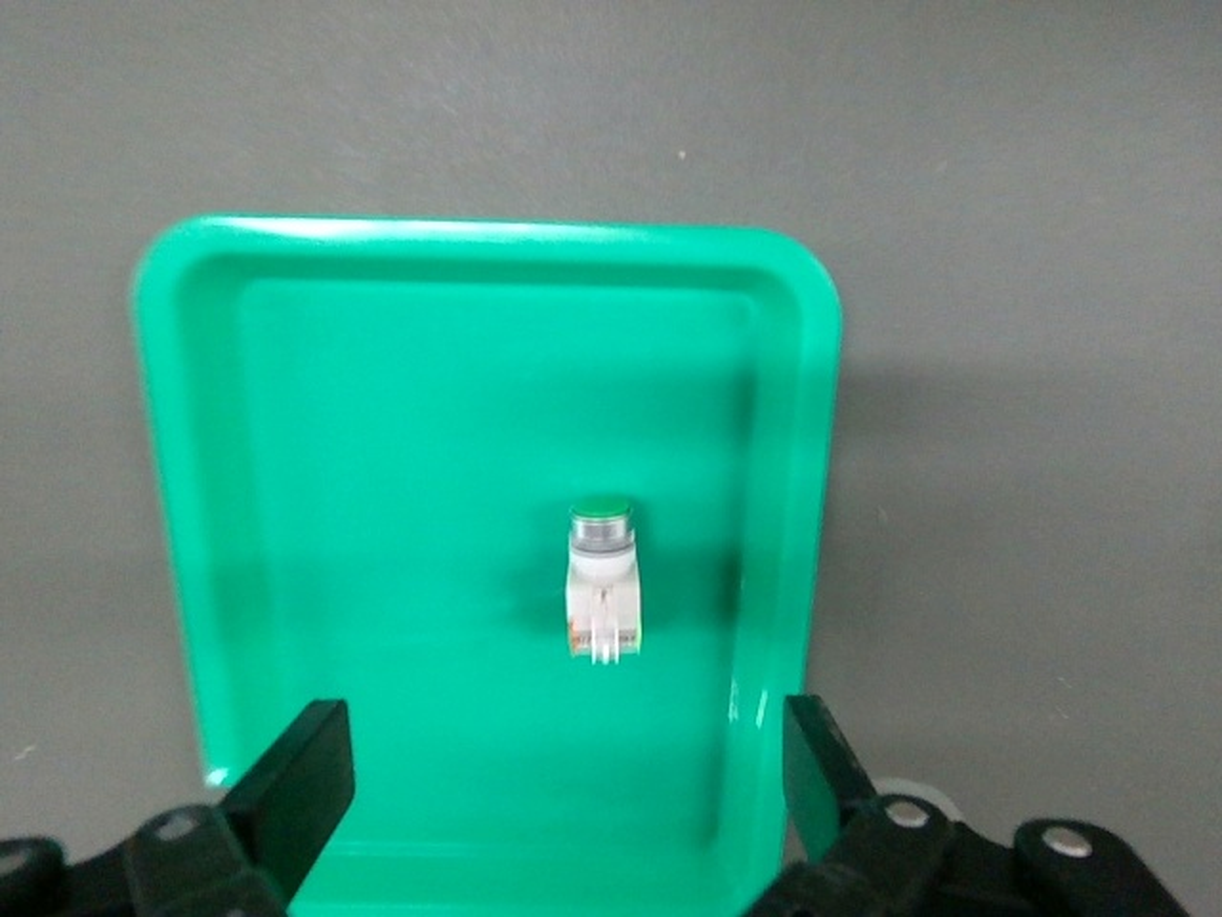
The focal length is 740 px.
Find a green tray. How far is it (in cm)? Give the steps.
Pixel: (184, 480)
Opposite edges: (171, 564), (816, 576)
Size in pixels = √((816 - 171)² + (576 - 564)²) = 645 px
Actual size ≈ 26.6 cm
Depth = focal length × actual size / size in pixels = 740 × 26.6 / 645 = 30.5 cm
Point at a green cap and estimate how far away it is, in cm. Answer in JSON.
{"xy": [602, 509], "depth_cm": 30.9}
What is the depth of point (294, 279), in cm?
29.6
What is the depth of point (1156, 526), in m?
0.336
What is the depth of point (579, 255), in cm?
27.3
